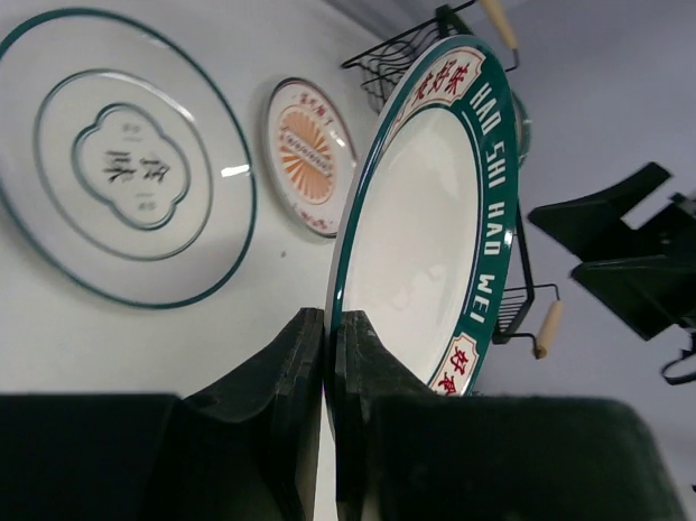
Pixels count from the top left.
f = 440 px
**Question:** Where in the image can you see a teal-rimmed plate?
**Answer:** (429,216)

